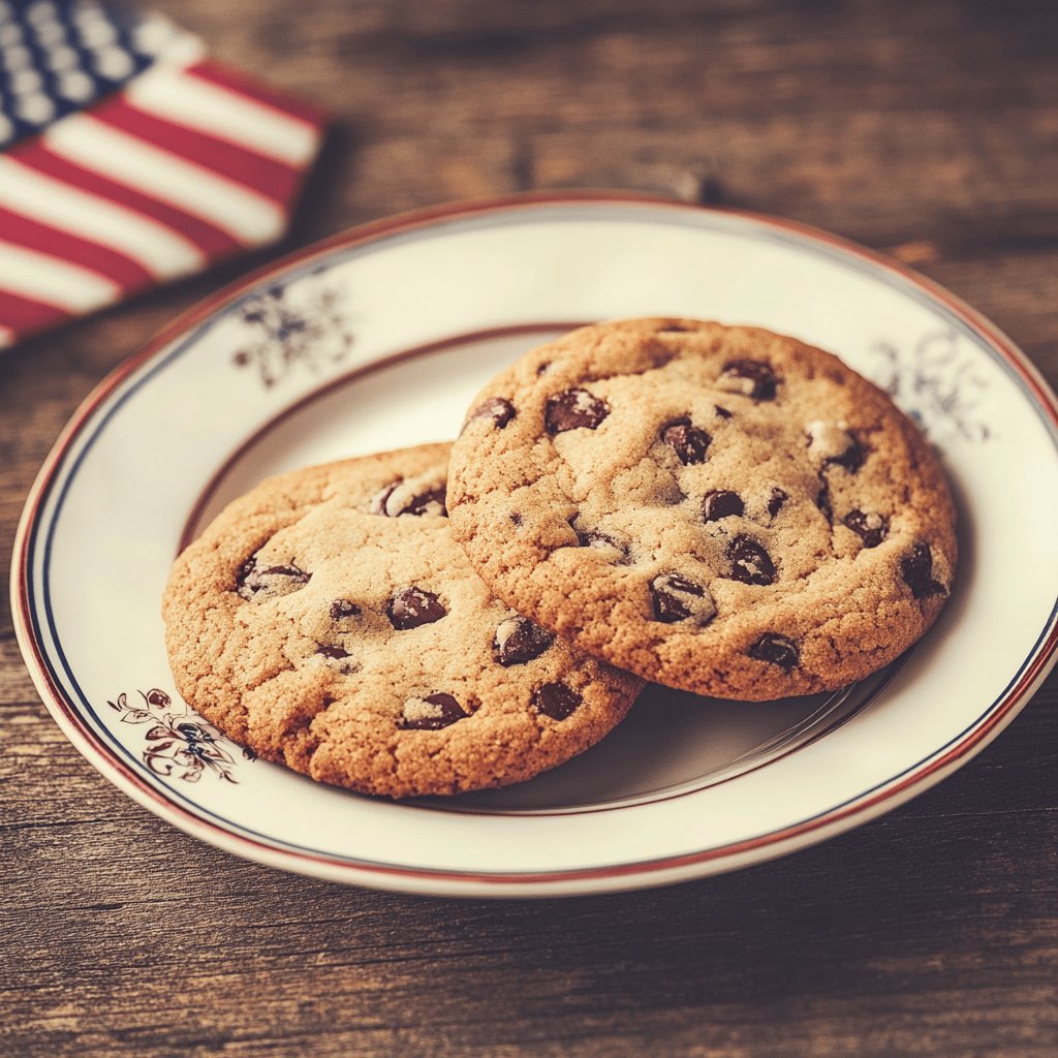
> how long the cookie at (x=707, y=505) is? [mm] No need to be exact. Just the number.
83
